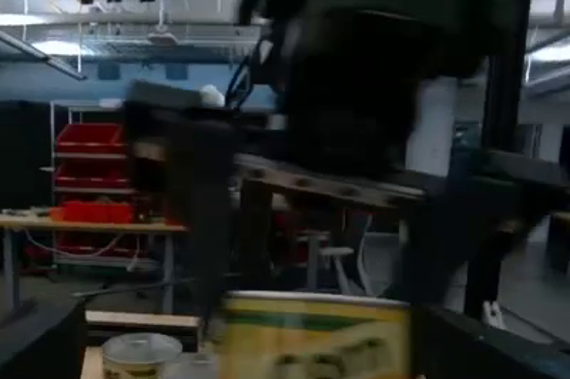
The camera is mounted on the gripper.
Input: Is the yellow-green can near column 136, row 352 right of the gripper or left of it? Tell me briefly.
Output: Left for the yellow-green can near column 136, row 352.
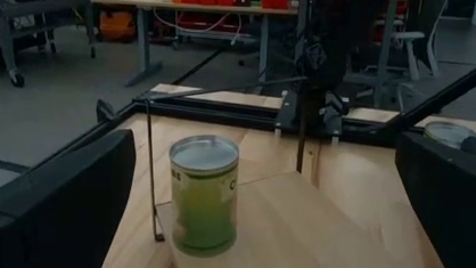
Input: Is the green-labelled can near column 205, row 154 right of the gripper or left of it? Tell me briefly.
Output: Left for the green-labelled can near column 205, row 154.
